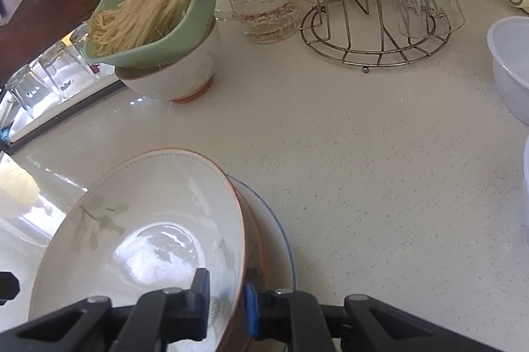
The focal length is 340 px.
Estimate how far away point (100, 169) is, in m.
0.357
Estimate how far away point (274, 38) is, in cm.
36.1
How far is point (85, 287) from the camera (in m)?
0.211
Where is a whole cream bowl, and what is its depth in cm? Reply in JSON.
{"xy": [185, 79], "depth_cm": 31.1}
